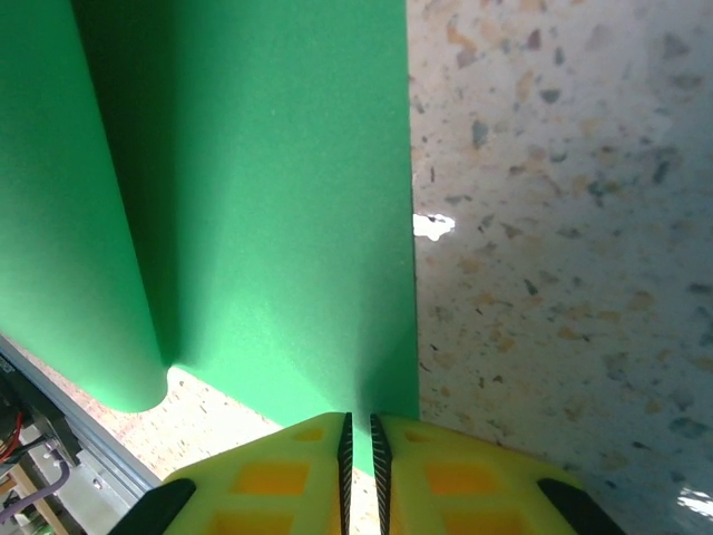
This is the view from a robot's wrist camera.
> What's the depth of the surface at 364,341 in this frame?
A) 8 centimetres B) 20 centimetres C) 5 centimetres D) 13 centimetres
A)
> Estimate the distance from the camera to the sheet at 269,223.
A) 4 centimetres B) 2 centimetres C) 8 centimetres D) 17 centimetres
C)
> Please tell me the depth of the surface at 23,207 as seen from the camera.
A) 5 centimetres B) 7 centimetres
B)
> Checking: how far is the surface at 392,361 from my camera right now?
A) 4 centimetres B) 8 centimetres
B)
